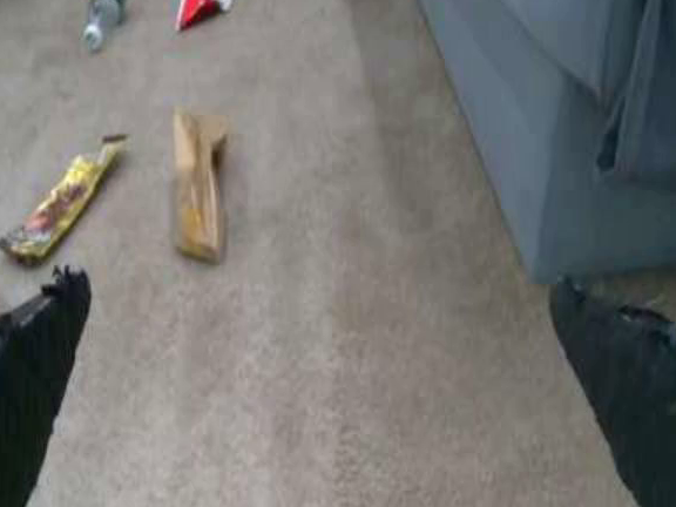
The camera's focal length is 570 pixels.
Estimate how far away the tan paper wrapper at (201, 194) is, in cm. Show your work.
Real size ≈ 17.2 cm
Opposite edges: (201, 116), (201, 259)
Apparent size = 259 - 116 = 143 px
Distance = focal length · real size / apparent size = 570 · 17.2 / 143 = 68.6 cm
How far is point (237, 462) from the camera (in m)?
0.498
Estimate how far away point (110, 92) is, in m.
0.987
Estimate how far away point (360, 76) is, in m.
0.873
